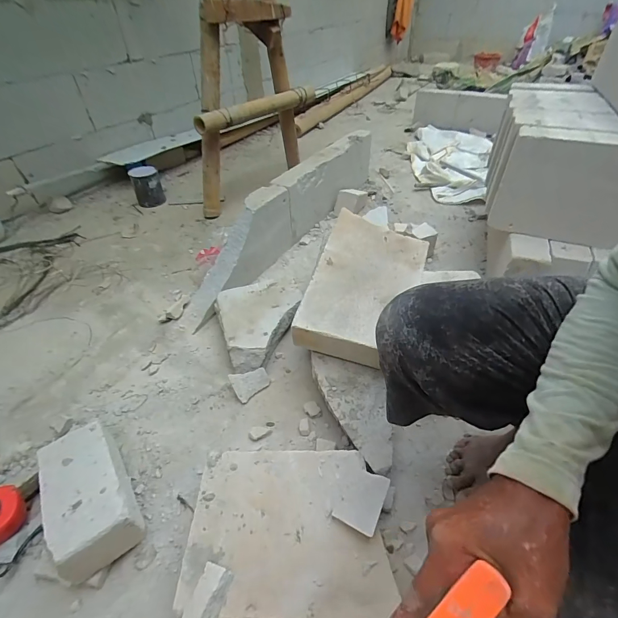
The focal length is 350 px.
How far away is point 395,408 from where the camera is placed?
441 millimetres

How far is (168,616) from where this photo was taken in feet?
1.542

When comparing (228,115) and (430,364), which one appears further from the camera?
(228,115)

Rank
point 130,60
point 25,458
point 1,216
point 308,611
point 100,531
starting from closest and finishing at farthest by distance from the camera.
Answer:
point 308,611
point 100,531
point 25,458
point 1,216
point 130,60

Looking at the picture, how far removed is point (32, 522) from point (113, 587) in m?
0.176

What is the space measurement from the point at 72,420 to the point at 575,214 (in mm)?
1099

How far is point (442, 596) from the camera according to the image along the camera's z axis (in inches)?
8.30

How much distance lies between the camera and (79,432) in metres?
0.578

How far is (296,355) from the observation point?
79.8 centimetres

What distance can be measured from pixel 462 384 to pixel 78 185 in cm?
163.5

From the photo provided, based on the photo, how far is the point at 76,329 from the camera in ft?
2.855

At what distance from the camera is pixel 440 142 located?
1.950m

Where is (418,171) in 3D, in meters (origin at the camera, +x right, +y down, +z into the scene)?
(0.498, -0.622, 1.565)

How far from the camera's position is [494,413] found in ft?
1.250

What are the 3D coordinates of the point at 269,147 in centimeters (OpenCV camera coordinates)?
(-21.9, -89.6, 191.4)

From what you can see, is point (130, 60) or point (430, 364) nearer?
point (430, 364)

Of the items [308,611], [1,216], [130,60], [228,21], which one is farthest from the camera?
[130,60]

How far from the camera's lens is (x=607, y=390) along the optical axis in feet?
0.842

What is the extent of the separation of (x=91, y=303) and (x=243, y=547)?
77.3cm

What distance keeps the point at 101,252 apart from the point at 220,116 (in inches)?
23.02

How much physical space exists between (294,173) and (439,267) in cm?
52.6

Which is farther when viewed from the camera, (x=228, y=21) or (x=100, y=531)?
(x=228, y=21)

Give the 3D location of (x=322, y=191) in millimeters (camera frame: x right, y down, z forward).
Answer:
(47, -401, 1174)
